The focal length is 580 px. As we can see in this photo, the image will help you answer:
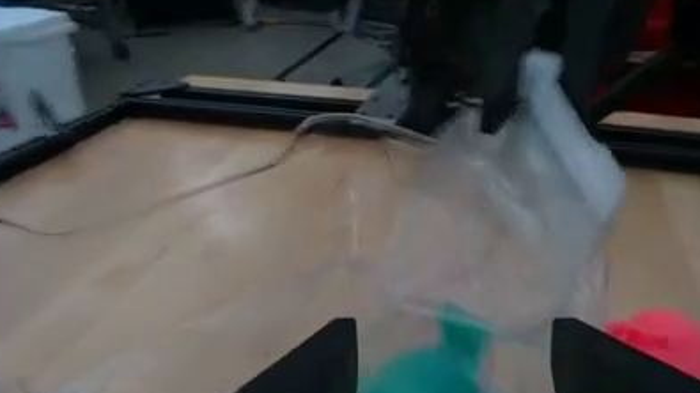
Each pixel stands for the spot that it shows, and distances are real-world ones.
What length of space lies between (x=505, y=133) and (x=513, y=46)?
0.065 feet

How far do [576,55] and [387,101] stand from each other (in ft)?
1.84

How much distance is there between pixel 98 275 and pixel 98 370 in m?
0.10

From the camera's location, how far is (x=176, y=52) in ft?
13.39

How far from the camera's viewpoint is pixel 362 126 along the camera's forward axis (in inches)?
25.31

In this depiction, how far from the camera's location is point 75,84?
2.30 meters

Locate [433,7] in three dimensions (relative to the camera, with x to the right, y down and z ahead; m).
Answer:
(0.025, -0.056, 0.176)

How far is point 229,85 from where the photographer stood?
32.55 inches

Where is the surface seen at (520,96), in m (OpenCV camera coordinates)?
(0.039, -0.023, 0.131)

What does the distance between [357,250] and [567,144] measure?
332mm

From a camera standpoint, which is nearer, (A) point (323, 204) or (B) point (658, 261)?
(B) point (658, 261)

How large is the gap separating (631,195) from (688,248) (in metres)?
0.10

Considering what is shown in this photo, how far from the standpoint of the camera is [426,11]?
0.583ft

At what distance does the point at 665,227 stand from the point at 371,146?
0.31m

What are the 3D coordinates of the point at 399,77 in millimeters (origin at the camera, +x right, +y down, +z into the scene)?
(65, -151, 745)

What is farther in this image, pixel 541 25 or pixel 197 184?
pixel 197 184

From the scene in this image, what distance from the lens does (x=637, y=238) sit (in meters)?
0.45

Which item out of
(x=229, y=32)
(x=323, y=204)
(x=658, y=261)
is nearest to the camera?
(x=658, y=261)

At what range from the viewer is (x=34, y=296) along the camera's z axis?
0.40 meters

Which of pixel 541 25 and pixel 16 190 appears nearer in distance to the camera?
pixel 541 25

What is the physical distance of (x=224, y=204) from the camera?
20.34 inches

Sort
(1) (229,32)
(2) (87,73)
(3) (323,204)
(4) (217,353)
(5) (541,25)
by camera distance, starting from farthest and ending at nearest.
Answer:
(1) (229,32) → (2) (87,73) → (3) (323,204) → (4) (217,353) → (5) (541,25)

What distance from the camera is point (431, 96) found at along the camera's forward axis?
615 millimetres
